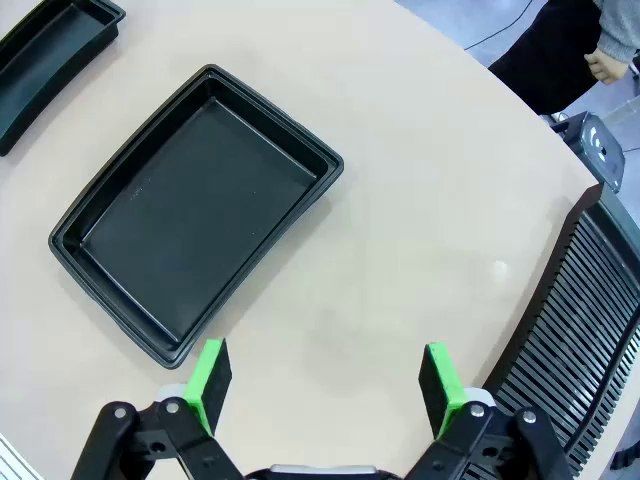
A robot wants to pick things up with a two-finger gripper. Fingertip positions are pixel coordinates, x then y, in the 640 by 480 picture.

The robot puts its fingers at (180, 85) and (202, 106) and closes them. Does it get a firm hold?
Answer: No

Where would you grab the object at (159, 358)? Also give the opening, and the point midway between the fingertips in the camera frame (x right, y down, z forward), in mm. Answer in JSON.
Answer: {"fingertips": [[225, 134], [270, 88]], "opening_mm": 57, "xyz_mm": [-58, -112, 271]}

